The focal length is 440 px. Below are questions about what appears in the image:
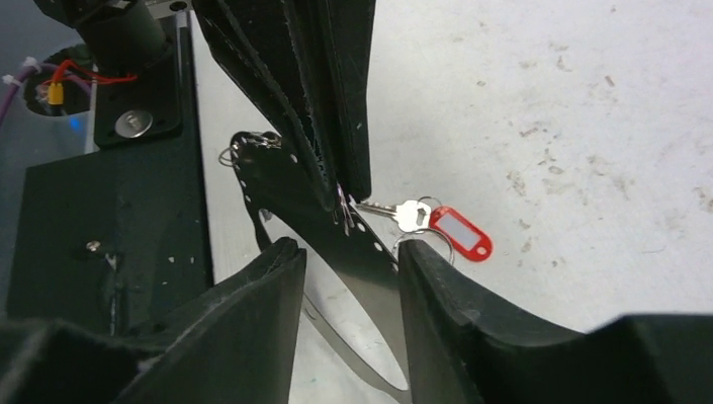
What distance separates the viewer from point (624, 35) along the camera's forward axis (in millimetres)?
398

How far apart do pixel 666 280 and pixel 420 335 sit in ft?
0.826

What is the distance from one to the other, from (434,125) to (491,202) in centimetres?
8.0

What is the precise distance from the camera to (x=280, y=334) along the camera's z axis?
0.386ft

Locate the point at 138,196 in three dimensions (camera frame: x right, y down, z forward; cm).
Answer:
(-16.4, -0.4, 33.0)

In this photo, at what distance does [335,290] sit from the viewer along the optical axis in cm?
28.9

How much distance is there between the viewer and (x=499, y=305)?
0.088m

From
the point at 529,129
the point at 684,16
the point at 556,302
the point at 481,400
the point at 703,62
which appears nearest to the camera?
the point at 481,400

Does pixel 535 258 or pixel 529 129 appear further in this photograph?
pixel 529 129

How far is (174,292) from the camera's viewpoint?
293 millimetres

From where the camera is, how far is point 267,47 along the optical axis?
11.6 cm

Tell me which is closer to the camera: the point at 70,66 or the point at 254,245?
the point at 254,245

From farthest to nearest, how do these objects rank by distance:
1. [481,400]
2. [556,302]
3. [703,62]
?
[703,62]
[556,302]
[481,400]

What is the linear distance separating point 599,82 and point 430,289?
0.353 metres

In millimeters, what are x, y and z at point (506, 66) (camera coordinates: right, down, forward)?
(132, -120, 384)

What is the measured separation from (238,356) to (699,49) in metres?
0.478

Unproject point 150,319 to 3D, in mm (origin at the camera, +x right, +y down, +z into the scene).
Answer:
(-133, 76, 284)

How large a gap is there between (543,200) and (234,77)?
0.242 meters

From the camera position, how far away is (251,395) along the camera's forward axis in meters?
0.088

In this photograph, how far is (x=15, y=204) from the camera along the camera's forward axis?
1.093 feet

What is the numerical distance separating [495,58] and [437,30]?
62 mm

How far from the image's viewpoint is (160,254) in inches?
12.07

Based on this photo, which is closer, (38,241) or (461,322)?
(461,322)
